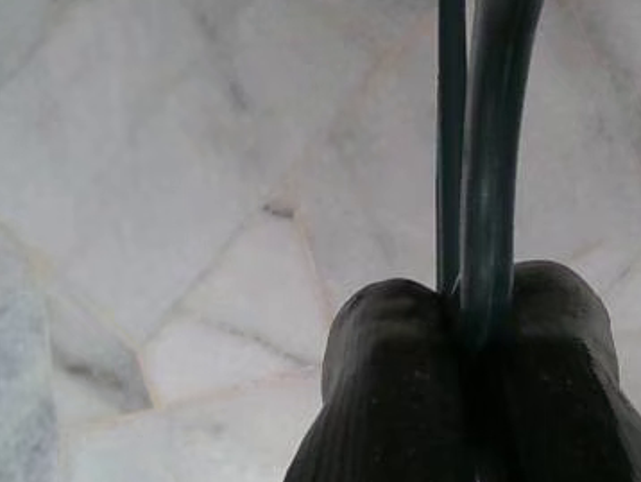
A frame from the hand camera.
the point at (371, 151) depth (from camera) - 715 mm.
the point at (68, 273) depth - 785 mm.
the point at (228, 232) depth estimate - 743 mm.
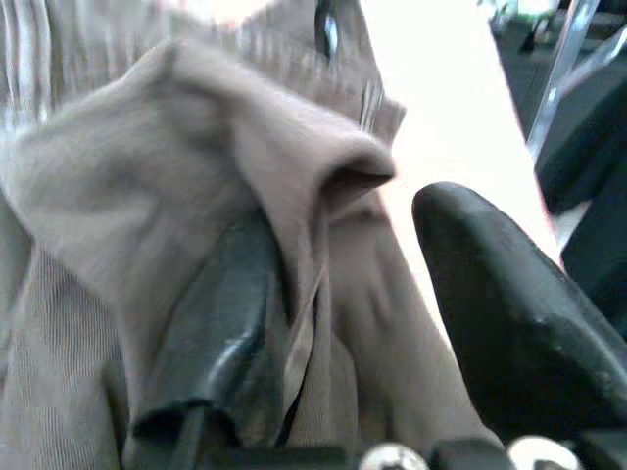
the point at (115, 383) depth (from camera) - 76 mm.
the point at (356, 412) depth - 98 mm.
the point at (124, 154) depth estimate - 78 mm.
